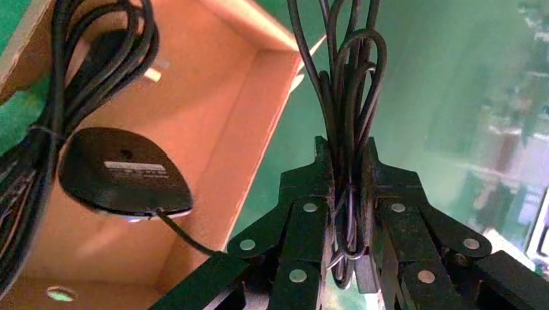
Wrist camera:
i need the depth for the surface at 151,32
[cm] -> Approx. 29.1 cm.
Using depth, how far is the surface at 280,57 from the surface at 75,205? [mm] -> Approx. 202 mm.
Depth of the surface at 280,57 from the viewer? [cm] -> Approx. 39.3 cm.
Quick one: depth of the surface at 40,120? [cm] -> Approx. 25.6 cm.
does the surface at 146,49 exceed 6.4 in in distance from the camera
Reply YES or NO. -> YES.
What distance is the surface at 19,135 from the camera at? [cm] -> Approx. 28.3 cm.
